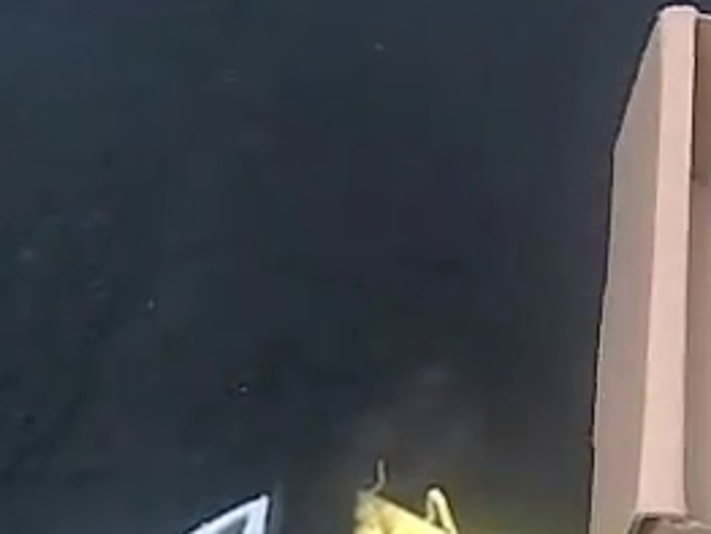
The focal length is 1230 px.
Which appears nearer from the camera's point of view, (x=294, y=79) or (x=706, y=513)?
(x=706, y=513)

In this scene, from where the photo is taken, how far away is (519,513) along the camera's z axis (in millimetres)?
255

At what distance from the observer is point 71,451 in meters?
0.255

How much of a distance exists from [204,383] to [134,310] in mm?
26

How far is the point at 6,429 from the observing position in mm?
257

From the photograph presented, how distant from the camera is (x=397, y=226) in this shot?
0.309m

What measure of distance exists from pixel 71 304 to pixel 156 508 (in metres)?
0.057

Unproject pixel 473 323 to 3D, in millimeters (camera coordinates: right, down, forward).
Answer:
(28, 14, 290)

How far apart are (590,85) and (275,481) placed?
6.52 inches

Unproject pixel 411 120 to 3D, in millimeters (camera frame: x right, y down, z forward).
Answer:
(15, -40, 338)

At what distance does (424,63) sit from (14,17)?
0.114m

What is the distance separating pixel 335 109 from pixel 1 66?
0.291 feet

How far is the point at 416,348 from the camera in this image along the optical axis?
0.283 metres

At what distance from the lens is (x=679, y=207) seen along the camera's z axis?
248mm

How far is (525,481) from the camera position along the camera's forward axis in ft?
0.856

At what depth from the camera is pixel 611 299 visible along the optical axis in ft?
0.924

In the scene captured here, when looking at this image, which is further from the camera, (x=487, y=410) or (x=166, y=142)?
(x=166, y=142)

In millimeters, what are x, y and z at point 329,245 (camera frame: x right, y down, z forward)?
(-6, -5, 302)

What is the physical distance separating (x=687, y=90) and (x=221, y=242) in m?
0.115

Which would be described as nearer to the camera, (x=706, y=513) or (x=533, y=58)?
(x=706, y=513)

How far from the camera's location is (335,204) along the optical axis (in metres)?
0.312
